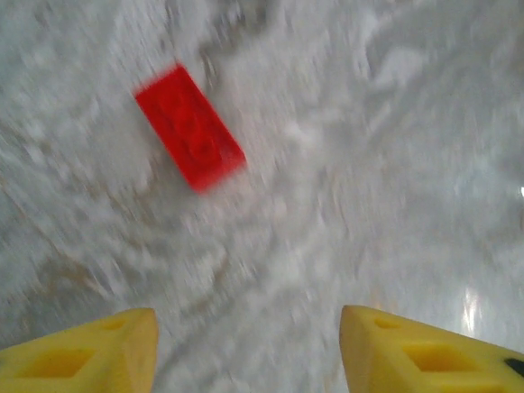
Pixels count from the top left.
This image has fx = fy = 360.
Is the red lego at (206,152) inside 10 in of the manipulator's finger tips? yep
